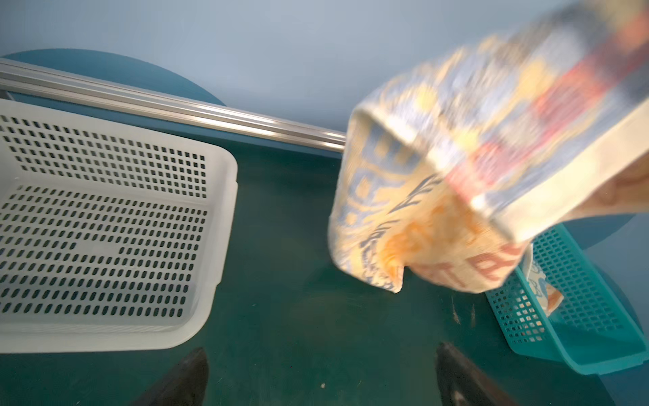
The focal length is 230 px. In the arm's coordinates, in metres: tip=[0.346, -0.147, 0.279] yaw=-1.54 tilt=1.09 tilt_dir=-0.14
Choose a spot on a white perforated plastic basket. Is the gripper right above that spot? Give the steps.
White perforated plastic basket: pixel (118, 198)
Going straight down, the gripper lands at: (258, 366)
Error right in the image ≈ -0.239 m
Error up in the image ≈ 0.200 m
Image right, in the arm's axes = (cos(yaw), sin(yaw)) = (cos(-1.54), sin(-1.54)) = (0.031, -1.000)
Image up, in the arm's axes = (-sin(yaw), cos(yaw)) = (1.000, 0.031)
Move = error right × image right + error up × image up = -0.239 × (0.031, -1.000) + 0.200 × (1.000, 0.031) = (0.193, 0.245) m
Target = tip + move = (0.346, -0.147) + (0.193, 0.245) = (0.539, 0.098) m
Distance to move = √(0.193² + 0.245²) = 0.312 m
Lined up (within 0.02 m)? 0.312 ≥ 0.02, so no
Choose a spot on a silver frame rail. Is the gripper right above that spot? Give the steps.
Silver frame rail: pixel (233, 117)
Going straight down, the gripper lands at: (258, 366)
Error right in the image ≈ -0.108 m
Error up in the image ≈ 0.377 m
Image right, in the arm's axes = (cos(yaw), sin(yaw)) = (cos(-1.54), sin(-1.54)) = (0.031, -1.000)
Image up, in the arm's axes = (-sin(yaw), cos(yaw)) = (1.000, 0.031)
Move = error right × image right + error up × image up = -0.108 × (0.031, -1.000) + 0.377 × (1.000, 0.031) = (0.374, 0.120) m
Target = tip + move = (0.346, -0.147) + (0.374, 0.120) = (0.720, -0.027) m
Distance to move = √(0.374² + 0.120²) = 0.393 m
Lined up (within 0.02 m)? 0.393 ≥ 0.02, so no
